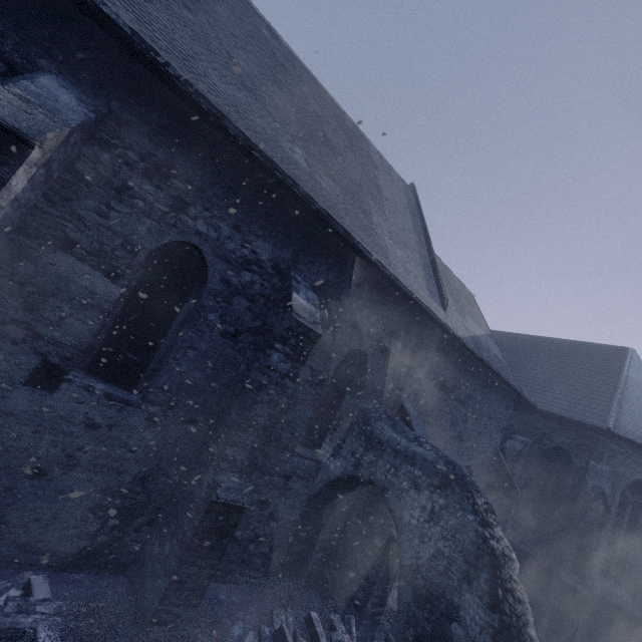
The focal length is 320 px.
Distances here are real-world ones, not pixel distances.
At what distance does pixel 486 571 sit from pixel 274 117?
8633mm

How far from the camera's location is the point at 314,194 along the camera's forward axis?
21.4 ft

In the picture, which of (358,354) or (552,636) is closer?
(358,354)

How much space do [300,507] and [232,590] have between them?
6.18 feet

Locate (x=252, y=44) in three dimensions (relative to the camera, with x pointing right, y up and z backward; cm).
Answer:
(-173, 694, -806)

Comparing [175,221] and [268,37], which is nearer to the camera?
[175,221]

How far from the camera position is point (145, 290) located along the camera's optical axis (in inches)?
213

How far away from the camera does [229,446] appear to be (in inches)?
192

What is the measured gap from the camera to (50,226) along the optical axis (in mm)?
4406

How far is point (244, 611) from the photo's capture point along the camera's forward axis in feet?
19.1

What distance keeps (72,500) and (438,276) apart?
999cm

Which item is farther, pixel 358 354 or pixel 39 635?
pixel 358 354

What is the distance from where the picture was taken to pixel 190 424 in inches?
222

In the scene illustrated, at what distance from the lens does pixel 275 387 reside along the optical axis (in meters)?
5.26

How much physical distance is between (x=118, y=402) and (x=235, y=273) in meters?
2.80

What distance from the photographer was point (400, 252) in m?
8.99

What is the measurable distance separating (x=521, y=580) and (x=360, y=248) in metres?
13.1

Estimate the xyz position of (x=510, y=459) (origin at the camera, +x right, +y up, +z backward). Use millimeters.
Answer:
(7455, -5478, -12656)

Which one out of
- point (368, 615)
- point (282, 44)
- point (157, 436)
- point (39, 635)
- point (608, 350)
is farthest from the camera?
point (608, 350)

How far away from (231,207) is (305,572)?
7.83 metres

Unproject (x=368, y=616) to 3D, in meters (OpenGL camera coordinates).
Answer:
(0.96, -5.98, -6.50)

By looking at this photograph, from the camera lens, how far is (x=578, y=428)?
12633 millimetres

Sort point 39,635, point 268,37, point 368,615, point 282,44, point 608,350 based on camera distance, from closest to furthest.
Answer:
point 39,635
point 368,615
point 268,37
point 282,44
point 608,350
